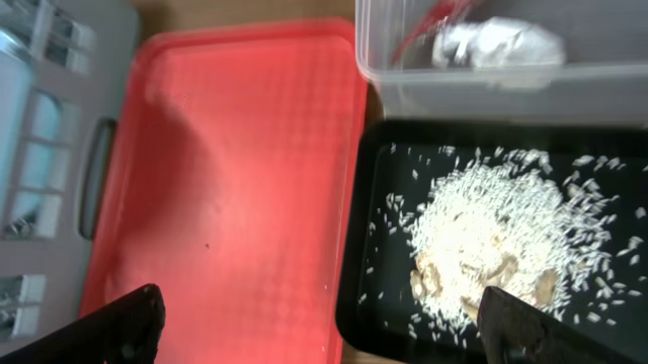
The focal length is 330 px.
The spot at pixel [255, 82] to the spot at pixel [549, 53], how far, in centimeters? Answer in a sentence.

The distance separating the spot at pixel [255, 82] and the spot at pixel [549, 53] is roughly 27.2 centimeters.

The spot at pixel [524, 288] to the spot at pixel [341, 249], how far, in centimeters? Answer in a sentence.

The distance separating the spot at pixel [524, 288] and the spot at pixel [341, 249] is roughly 14.8 centimeters.

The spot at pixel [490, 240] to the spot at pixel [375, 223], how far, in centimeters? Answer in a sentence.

The distance separating the spot at pixel [490, 240] and the spot at pixel [375, 223] is roughly 9.5 centimeters.

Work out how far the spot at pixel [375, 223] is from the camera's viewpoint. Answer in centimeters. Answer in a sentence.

Measured from the camera, the spot at pixel [375, 223] is 29.8 centimeters away.

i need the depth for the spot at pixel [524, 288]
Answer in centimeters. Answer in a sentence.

The z-distance from the camera to the spot at pixel [524, 288] is 25.2 centimeters.

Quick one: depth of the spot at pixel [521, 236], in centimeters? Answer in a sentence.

From the lens, the spot at pixel [521, 236] is about 26.0 centimeters away.

